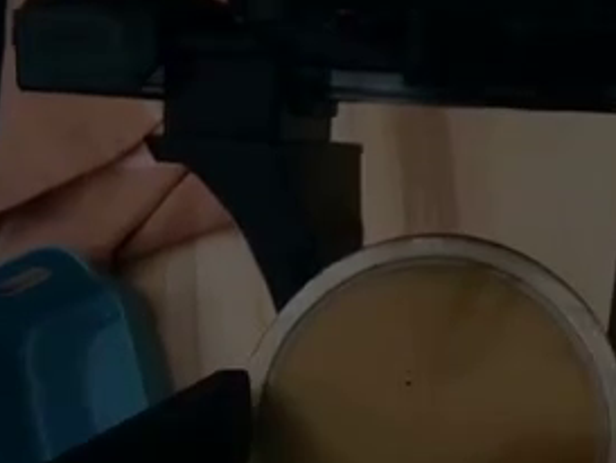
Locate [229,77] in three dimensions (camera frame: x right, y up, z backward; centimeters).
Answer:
(-1.4, 2.9, -14.3)

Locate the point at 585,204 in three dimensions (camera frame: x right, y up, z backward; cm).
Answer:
(12.8, 1.3, -32.5)

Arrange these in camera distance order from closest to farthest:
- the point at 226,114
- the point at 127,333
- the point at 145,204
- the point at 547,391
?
the point at 547,391, the point at 226,114, the point at 127,333, the point at 145,204

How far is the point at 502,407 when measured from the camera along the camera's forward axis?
0.351 ft

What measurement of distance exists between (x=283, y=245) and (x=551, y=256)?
0.687 ft

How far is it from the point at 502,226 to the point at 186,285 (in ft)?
0.56

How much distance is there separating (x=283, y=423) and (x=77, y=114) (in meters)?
0.35

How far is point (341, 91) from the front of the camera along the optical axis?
154 mm

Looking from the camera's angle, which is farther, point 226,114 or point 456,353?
point 226,114

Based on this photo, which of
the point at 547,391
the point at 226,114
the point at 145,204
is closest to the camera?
the point at 547,391

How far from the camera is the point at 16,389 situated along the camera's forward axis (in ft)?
1.37

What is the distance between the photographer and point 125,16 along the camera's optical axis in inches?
5.49

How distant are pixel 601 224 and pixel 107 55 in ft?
0.81

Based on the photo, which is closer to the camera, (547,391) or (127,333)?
(547,391)

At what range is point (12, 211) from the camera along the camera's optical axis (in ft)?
1.39

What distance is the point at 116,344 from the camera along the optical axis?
41.1 cm

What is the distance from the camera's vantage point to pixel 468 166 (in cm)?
35.2

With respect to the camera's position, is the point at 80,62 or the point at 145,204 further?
the point at 145,204

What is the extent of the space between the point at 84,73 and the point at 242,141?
32 mm

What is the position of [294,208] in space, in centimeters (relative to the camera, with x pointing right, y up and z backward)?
(-0.2, 0.4, -14.6)

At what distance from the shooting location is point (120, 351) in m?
0.41

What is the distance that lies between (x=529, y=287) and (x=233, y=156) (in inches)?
2.43

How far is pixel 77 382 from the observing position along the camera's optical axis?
0.42 meters
